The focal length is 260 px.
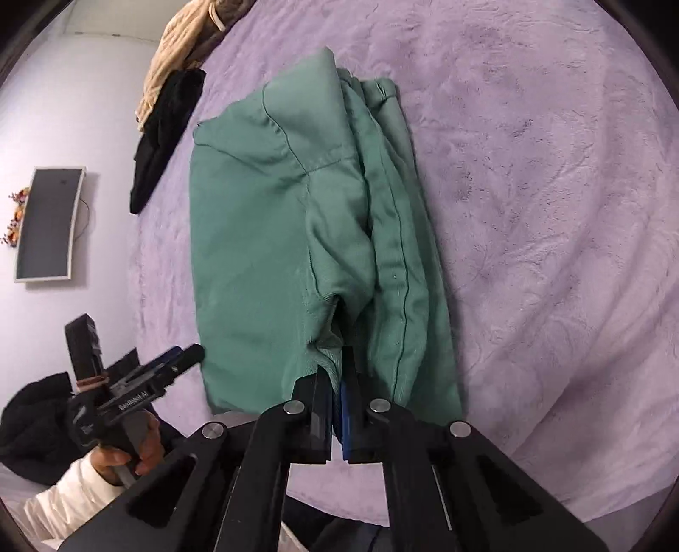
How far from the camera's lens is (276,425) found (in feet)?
0.231

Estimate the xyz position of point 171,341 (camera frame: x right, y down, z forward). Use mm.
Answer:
(-324, 103, 445)

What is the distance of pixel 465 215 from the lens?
13.5 centimetres

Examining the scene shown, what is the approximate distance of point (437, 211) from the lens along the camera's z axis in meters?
0.146

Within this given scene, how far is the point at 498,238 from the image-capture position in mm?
124

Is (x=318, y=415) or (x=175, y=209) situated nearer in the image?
(x=318, y=415)

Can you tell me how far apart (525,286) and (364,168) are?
4.35 inches

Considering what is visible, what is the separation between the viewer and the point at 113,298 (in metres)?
1.089

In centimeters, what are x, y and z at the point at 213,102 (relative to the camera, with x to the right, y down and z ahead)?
(-22.3, -34.5, 35.5)

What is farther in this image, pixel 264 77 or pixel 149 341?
pixel 149 341

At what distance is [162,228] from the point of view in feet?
1.528

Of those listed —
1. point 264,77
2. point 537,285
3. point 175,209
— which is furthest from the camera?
point 175,209

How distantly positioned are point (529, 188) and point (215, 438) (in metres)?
0.184

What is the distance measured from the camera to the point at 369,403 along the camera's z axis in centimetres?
8.0

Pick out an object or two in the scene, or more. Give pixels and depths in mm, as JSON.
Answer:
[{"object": "lilac bedspread", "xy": [552, 212], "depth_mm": 102}]

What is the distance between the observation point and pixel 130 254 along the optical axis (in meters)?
0.669

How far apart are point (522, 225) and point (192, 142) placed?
525mm

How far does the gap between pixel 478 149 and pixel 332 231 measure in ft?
0.349
